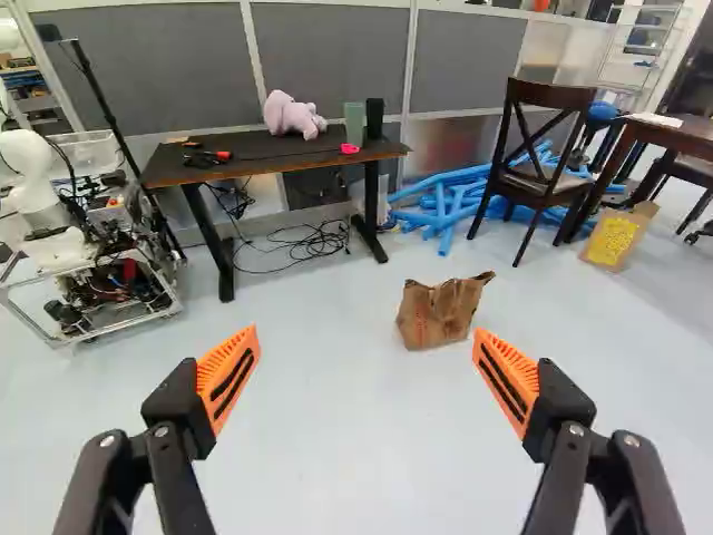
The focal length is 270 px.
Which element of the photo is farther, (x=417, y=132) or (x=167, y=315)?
(x=417, y=132)

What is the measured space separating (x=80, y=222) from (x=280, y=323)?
0.831 m

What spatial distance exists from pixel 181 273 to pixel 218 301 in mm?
371

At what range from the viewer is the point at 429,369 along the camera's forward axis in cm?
109.2

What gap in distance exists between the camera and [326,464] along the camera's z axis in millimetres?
835

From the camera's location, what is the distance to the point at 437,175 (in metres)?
2.021

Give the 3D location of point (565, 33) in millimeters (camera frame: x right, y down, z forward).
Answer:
(1339, -1649, 1723)

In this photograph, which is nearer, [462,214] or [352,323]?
[352,323]

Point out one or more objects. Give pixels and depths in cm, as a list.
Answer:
- pink plush toy (293, 115): 127.9 cm
- green cup (353, 122): 114.7 cm
- dark-topped table (262, 161): 107.6 cm

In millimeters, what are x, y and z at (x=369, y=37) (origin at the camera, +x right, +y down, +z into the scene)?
(12, -1289, 1402)

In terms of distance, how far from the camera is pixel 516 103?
47.18 inches

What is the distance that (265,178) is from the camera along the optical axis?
5.430 ft

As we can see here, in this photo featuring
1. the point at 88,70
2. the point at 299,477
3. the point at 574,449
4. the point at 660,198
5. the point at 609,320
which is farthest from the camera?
the point at 660,198

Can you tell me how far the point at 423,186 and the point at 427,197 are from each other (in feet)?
0.286

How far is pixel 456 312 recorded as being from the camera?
1.099 meters

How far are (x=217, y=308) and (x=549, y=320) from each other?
64.60 inches

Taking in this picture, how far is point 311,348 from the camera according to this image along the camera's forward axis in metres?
1.153

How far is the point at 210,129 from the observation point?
4.592 ft
